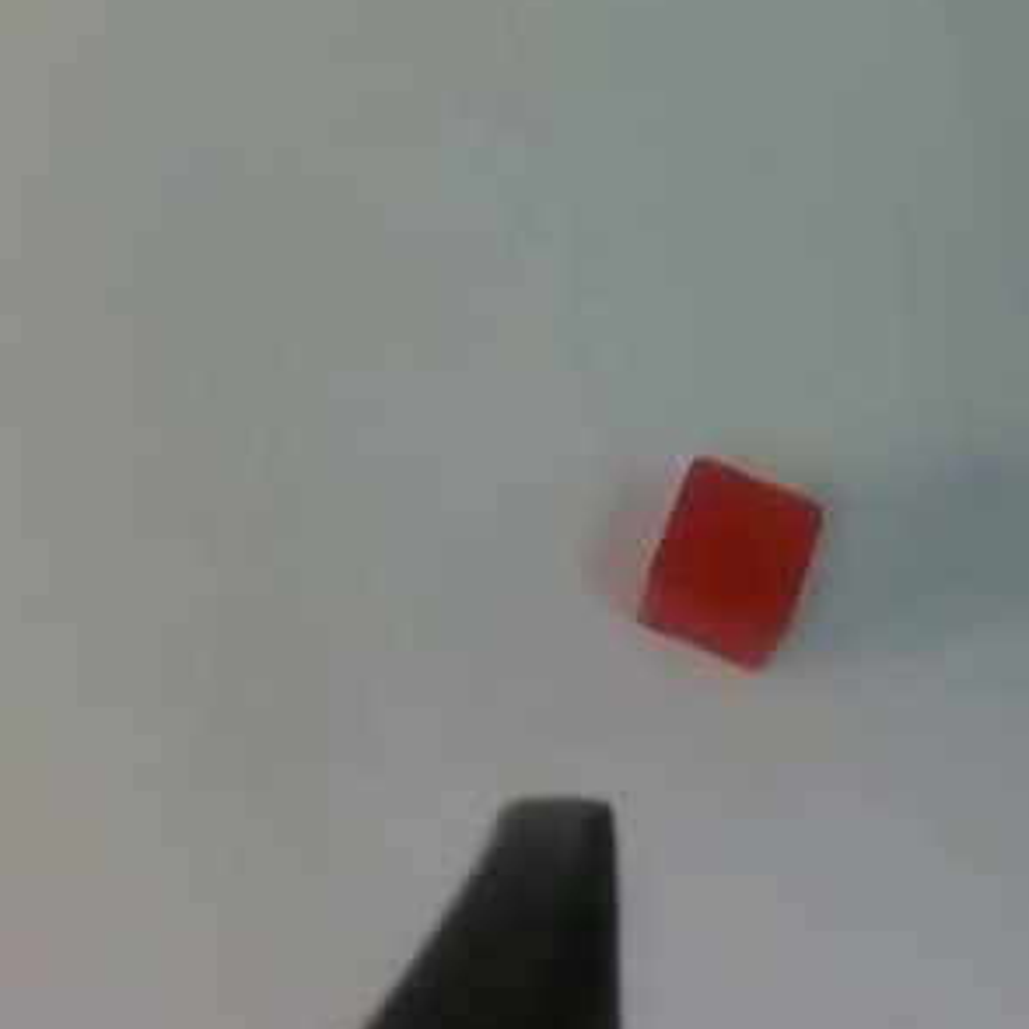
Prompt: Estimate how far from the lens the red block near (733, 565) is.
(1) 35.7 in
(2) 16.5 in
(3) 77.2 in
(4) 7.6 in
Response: (2)

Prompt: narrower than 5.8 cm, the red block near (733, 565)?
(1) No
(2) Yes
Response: (2)

